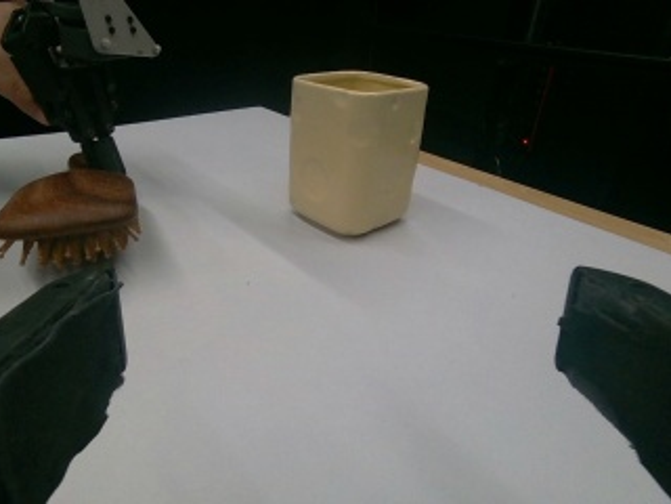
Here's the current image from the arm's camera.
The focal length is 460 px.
Input: Of the surface at [298, 391] and the surface at [57, 179], which one is farther from the camera? Answer in a sentence.
Output: The surface at [57, 179] is farther.
Input: Does the surface at [271, 444] lie beyond 30 cm of the camera? Write 1 for yes and 0 for no.
Output: 0
Input: How distant is the surface at [441, 364] from the surface at [529, 211]? Tell me briefly.
Output: roughly 24.8 cm
